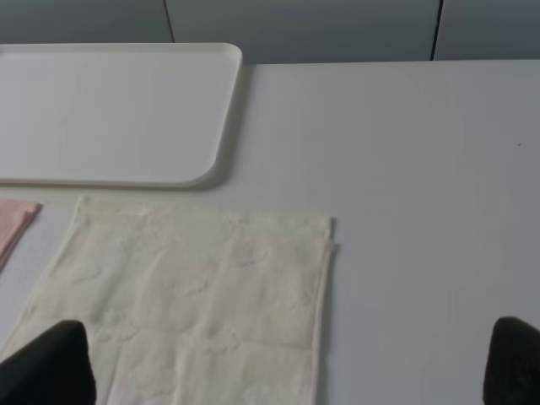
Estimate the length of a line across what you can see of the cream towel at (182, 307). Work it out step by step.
Real span: about 24.0 cm
Edge pixels: (32, 294), (321, 320)
Span in pixels = sqrt((321 - 32)^2 + (320 - 294)^2) = 290 px
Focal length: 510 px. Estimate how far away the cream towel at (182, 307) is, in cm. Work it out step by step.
Depth = focal length * real span / span in pixels = 510 * 24.0 / 290 = 42.2 cm
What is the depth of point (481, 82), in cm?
57.7
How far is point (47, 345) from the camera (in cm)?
10.2
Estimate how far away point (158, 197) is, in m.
0.495
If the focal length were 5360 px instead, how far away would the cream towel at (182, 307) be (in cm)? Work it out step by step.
Depth = focal length * real span / span in pixels = 5360 * 24.0 / 290 = 443.6 cm
